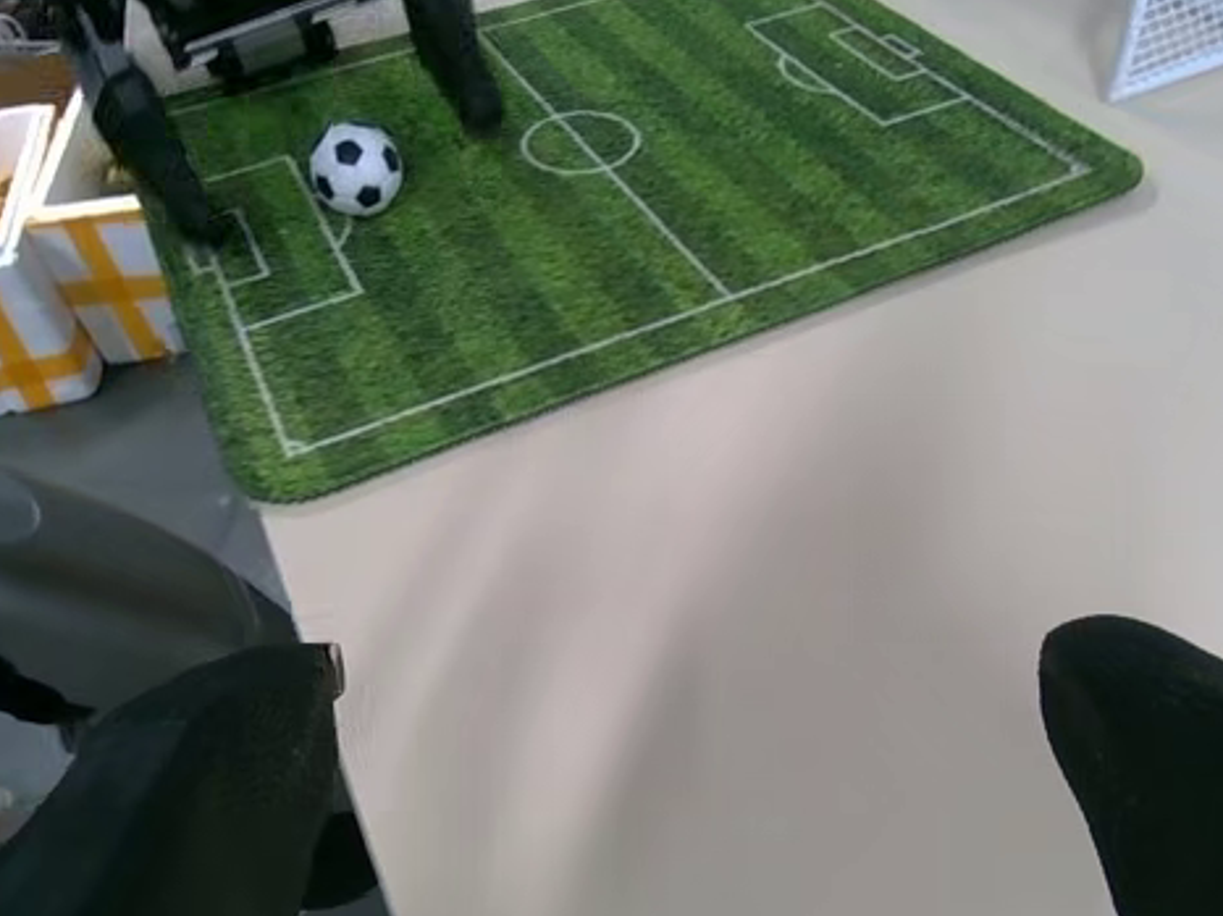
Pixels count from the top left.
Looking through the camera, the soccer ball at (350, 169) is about 10.9 inches away.
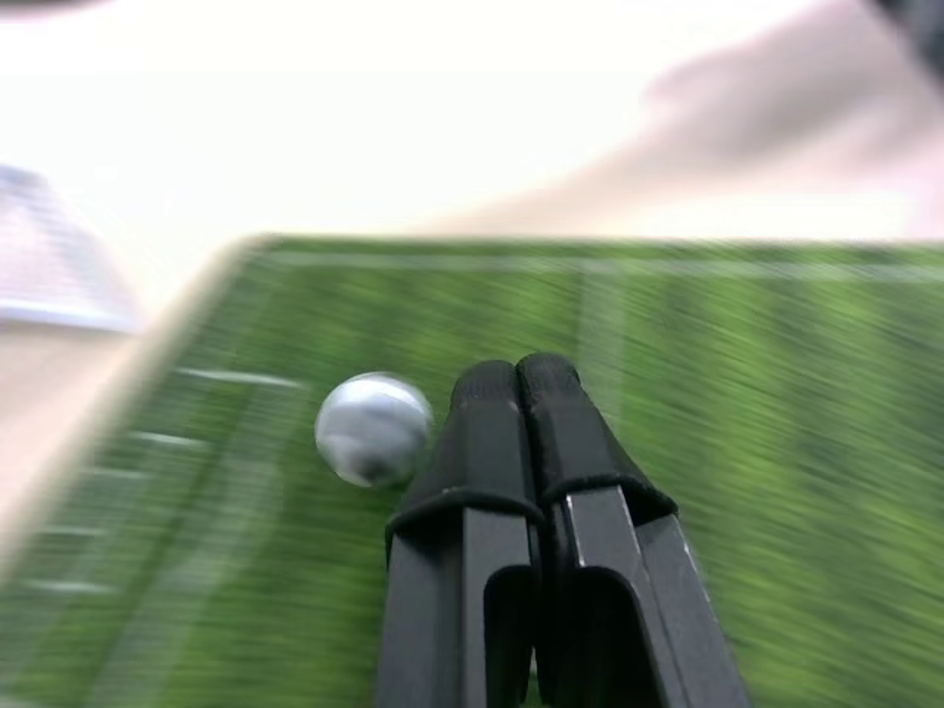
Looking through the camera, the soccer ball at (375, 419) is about 4.8 inches away.
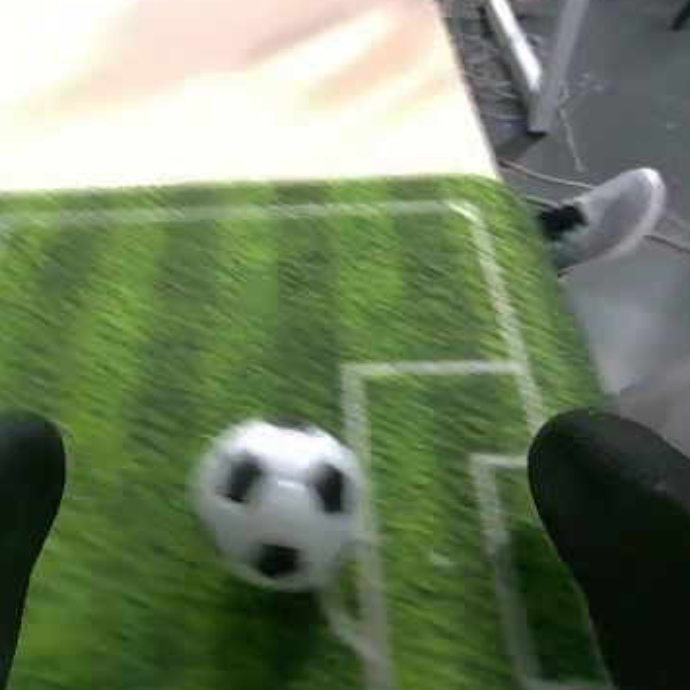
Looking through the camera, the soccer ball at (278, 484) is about 4.1 inches away.
